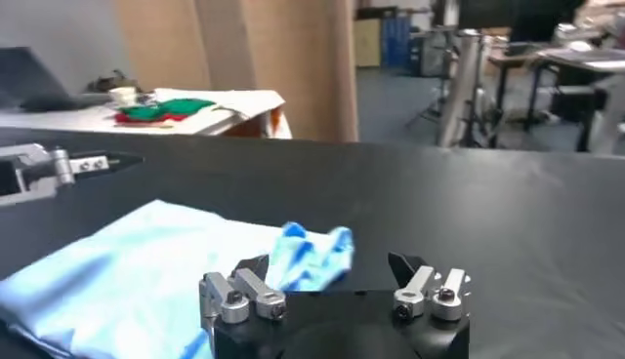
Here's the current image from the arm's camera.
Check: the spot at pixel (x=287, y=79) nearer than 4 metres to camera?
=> yes
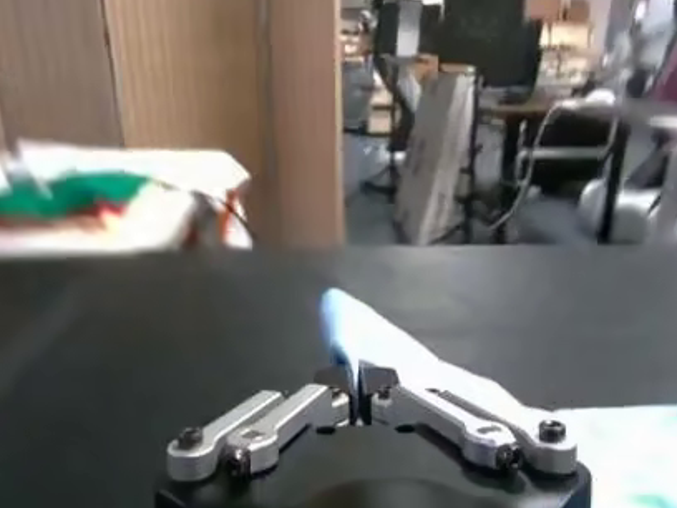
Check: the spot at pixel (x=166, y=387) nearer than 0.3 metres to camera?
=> no
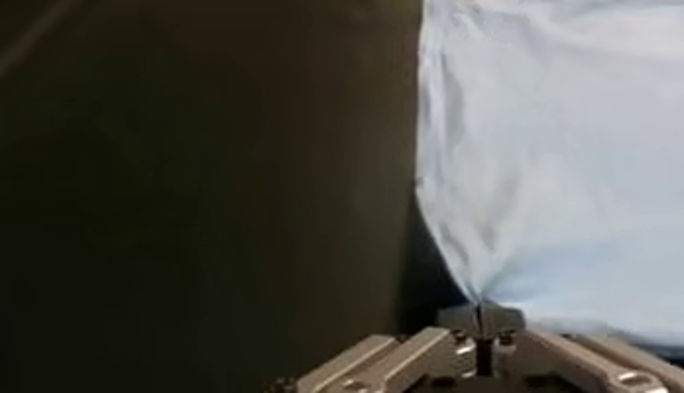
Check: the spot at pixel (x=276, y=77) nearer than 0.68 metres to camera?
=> yes
